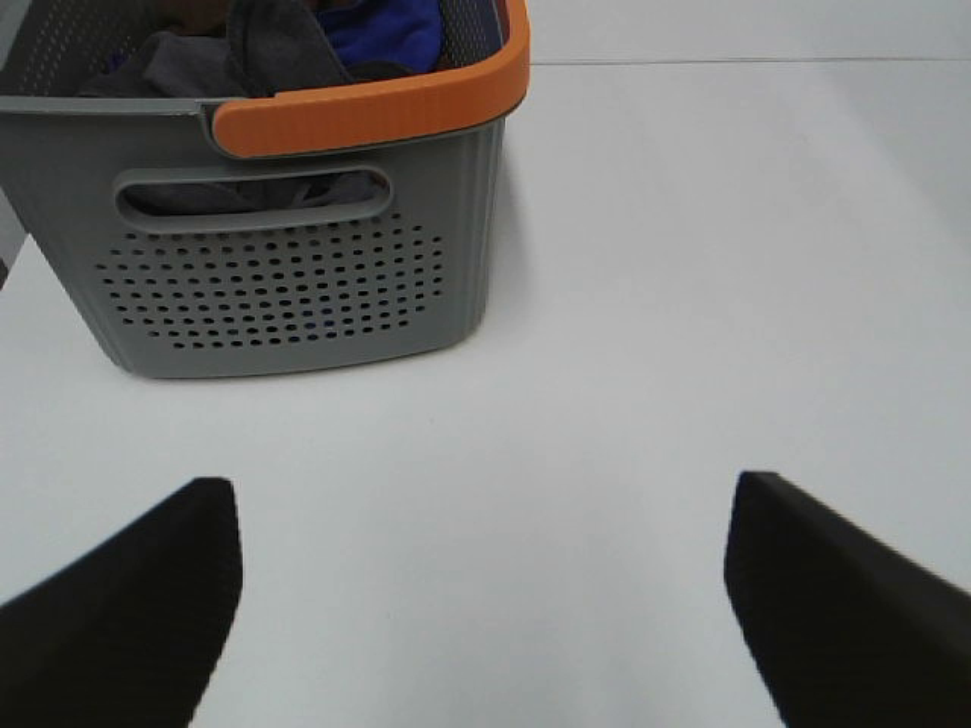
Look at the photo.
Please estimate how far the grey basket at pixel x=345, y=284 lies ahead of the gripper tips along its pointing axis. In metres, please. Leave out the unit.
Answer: 0.279
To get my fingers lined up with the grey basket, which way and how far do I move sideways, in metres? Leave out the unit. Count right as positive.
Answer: -0.069
